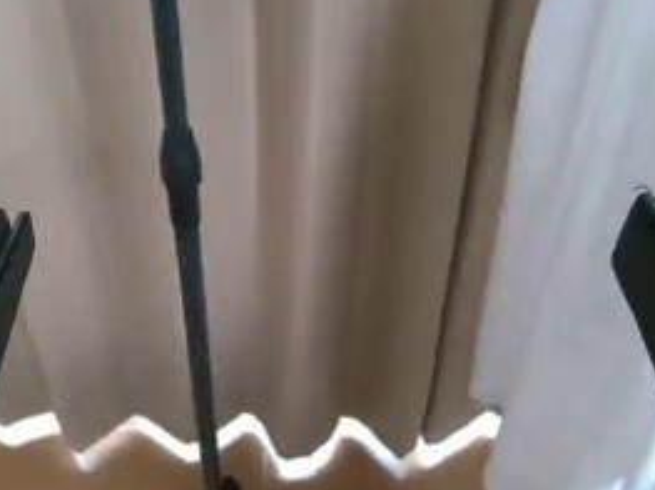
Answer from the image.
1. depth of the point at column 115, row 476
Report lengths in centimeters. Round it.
137 centimeters
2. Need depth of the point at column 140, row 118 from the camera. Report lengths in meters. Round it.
0.97 meters
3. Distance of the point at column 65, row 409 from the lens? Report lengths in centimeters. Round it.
135 centimeters
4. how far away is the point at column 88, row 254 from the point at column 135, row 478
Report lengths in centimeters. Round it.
46 centimeters
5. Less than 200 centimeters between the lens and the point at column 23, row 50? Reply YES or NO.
YES
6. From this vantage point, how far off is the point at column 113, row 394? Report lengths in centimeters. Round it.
135 centimeters
